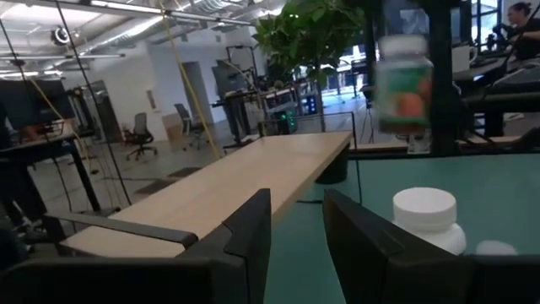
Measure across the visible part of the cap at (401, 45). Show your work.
True size ≈ 5.4 cm
Opposite edges: (379, 45), (426, 45)
Apparent size = 426 - 379 = 47 px
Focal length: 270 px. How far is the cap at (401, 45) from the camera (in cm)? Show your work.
Depth = focal length × true size / apparent size = 270 × 5.4 / 47 = 31.0 cm
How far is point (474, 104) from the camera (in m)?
0.966
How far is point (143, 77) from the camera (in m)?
4.996
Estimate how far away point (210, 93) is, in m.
5.110
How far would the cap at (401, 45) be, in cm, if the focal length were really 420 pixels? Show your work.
Depth = focal length × true size / apparent size = 420 × 5.4 / 47 = 48.3 cm
